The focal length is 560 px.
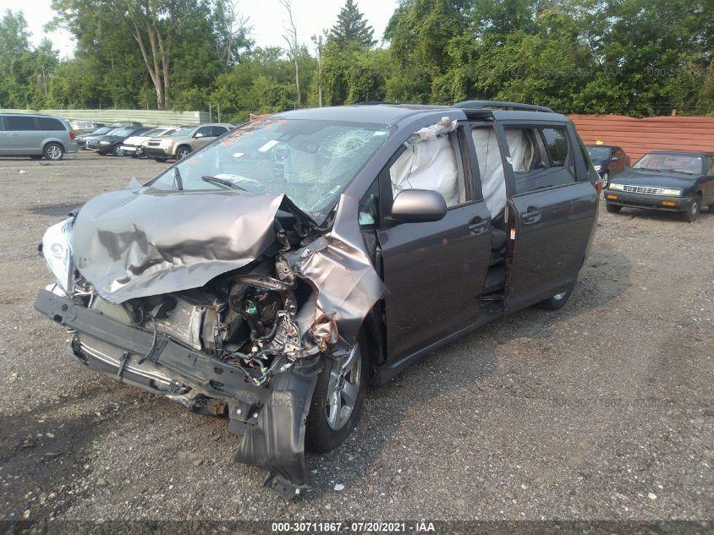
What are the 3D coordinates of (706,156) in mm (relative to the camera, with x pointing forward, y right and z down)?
(13577, 8551, -2709)

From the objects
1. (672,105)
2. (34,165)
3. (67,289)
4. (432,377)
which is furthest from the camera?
(672,105)

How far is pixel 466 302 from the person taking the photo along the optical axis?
423 centimetres

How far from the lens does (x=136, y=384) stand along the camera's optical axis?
307cm

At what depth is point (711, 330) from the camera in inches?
222

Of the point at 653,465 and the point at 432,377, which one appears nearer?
the point at 653,465

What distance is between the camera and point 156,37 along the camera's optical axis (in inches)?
1946

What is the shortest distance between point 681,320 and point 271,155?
4681mm

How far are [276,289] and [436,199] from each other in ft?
3.86

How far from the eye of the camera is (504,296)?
15.5ft

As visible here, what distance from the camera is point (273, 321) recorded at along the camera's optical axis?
287cm

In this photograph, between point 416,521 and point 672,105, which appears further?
point 672,105

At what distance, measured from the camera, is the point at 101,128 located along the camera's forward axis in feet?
99.8

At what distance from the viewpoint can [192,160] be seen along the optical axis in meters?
4.25

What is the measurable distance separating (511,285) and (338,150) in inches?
76.6

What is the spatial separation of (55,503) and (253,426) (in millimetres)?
1024

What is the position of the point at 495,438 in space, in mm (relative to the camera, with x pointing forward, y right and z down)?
(3514, 875, 1082)

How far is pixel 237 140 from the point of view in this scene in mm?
4304

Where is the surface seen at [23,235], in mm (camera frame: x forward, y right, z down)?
(8215, -4940, -476)

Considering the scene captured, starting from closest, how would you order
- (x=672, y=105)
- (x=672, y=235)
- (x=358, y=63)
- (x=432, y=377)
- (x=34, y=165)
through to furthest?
(x=432, y=377)
(x=672, y=235)
(x=34, y=165)
(x=672, y=105)
(x=358, y=63)

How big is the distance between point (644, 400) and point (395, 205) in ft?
8.09

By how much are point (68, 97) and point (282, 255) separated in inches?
2431
